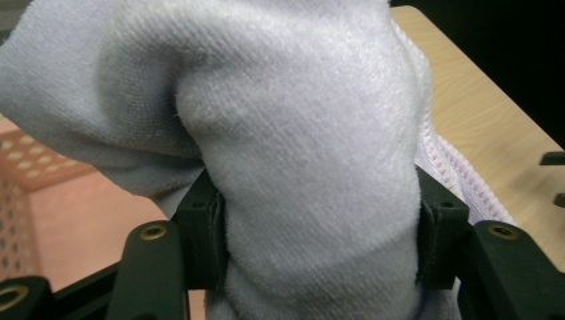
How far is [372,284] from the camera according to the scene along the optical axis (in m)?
0.069

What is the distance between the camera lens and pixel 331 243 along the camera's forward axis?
0.216 ft

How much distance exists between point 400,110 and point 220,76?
0.140 ft

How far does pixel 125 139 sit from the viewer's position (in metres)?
0.080

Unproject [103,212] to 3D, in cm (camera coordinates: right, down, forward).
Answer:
(-18.1, 5.4, 29.2)

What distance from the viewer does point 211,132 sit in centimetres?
6.8

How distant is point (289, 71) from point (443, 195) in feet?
0.167

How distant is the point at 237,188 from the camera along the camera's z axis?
0.230ft

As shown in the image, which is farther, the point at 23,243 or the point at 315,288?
the point at 23,243

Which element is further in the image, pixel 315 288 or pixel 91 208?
pixel 91 208

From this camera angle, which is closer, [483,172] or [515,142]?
[483,172]

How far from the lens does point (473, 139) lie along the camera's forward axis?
49.1 centimetres

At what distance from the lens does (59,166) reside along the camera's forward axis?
11.20 inches

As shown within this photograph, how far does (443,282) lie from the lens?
0.239 ft

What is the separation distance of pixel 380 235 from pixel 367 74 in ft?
0.122

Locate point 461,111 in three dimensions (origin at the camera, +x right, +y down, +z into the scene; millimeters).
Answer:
(330, -88, 523)

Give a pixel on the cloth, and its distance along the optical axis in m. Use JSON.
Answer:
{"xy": [279, 134], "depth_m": 0.062}

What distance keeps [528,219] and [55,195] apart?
24.36 inches
